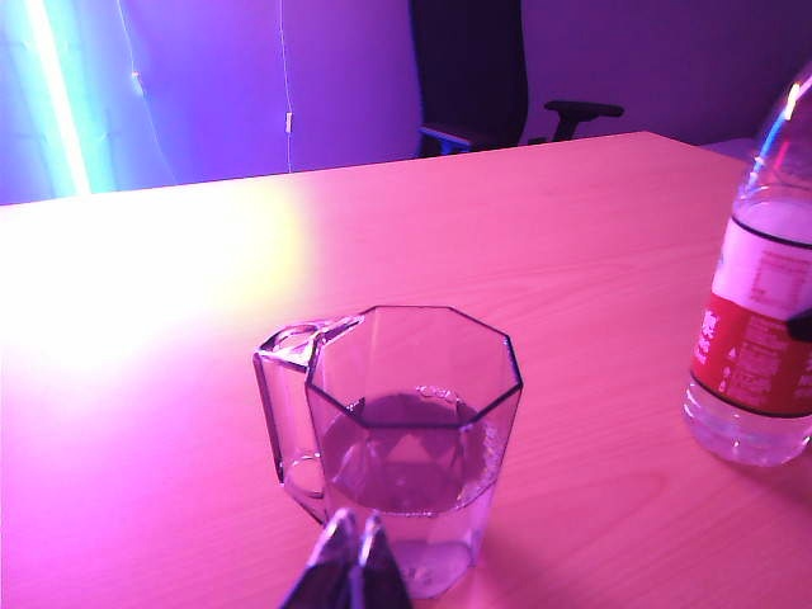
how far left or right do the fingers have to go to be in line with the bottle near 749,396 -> 170 mm to the right
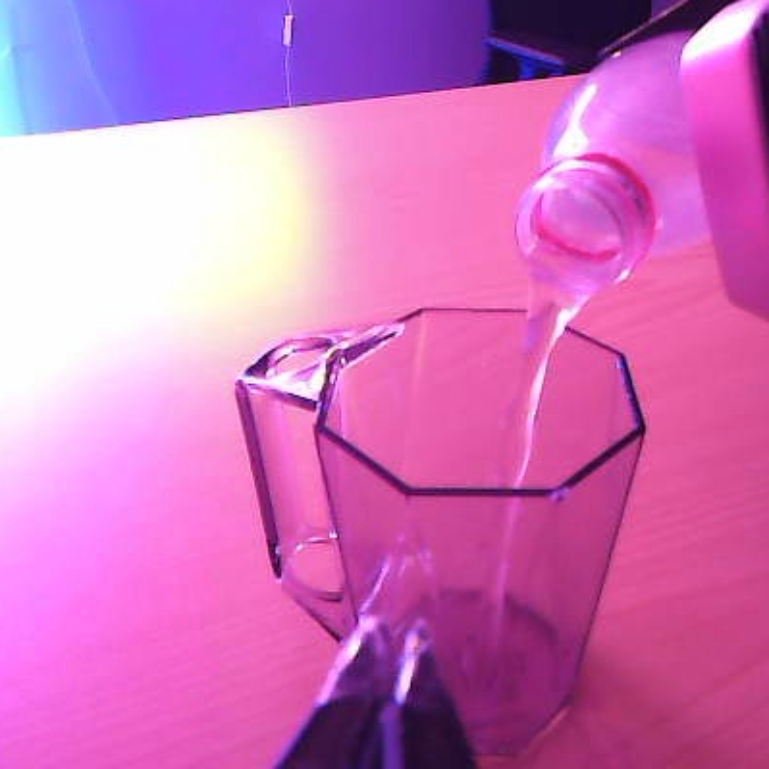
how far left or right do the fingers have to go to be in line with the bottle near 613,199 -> 40 mm to the right
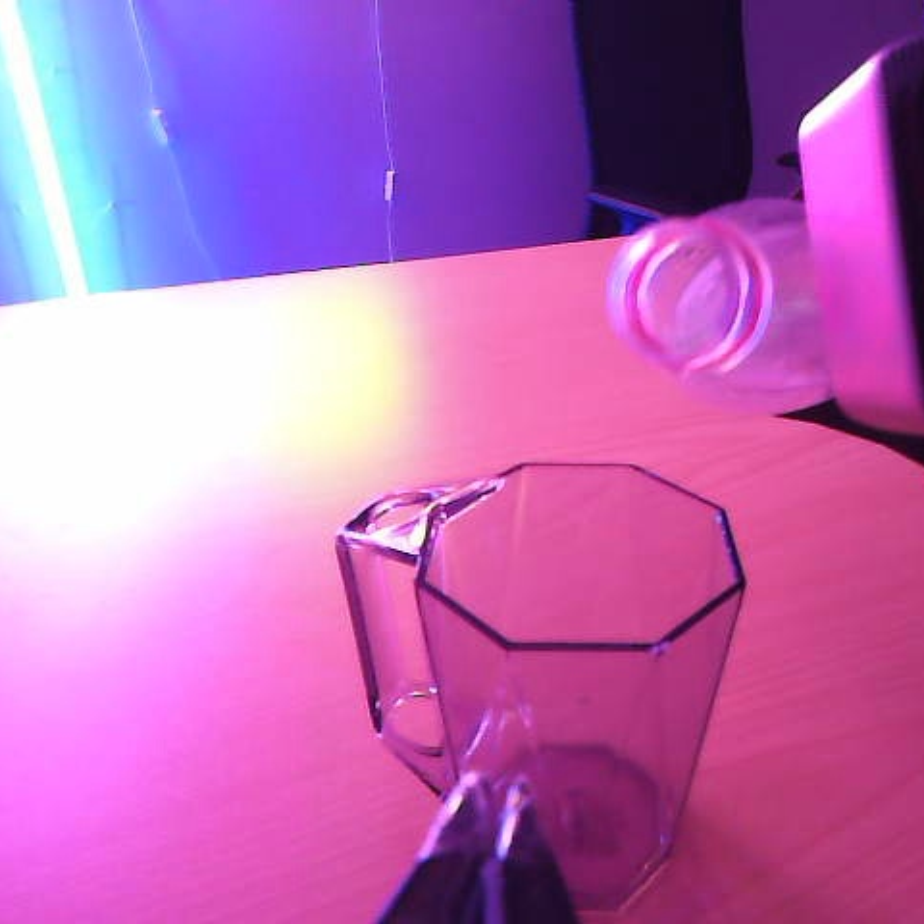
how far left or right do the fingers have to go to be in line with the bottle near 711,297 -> 38 mm to the right
